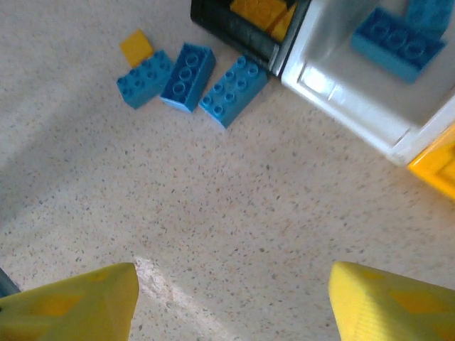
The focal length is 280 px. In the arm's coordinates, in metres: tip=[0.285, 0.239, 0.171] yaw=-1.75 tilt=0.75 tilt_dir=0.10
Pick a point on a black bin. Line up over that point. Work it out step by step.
Black bin: pixel (242, 28)
Going straight down, the gripper lands at: (277, 257)
Offset right in the picture ≈ -0.017 m
Offset up in the picture ≈ 0.200 m
Picture right, in the arm's axes = (cos(yaw), sin(yaw)) = (cos(-1.75), sin(-1.75)) = (-0.178, -0.984)
Picture up, in the arm's axes = (-sin(yaw), cos(yaw)) = (0.984, -0.178)
Move = offset right · picture right + offset up · picture up = -0.017 · (-0.178, -0.984) + 0.200 · (0.984, -0.178) = (0.200, -0.019) m
Goal = tip + move = (0.285, 0.239) + (0.200, -0.019) = (0.485, 0.220) m
Distance to move = √(0.200² + (-0.019)²) = 0.201 m
Lined up before the move (within 0.02 m)? 0.201 ≥ 0.02, so no
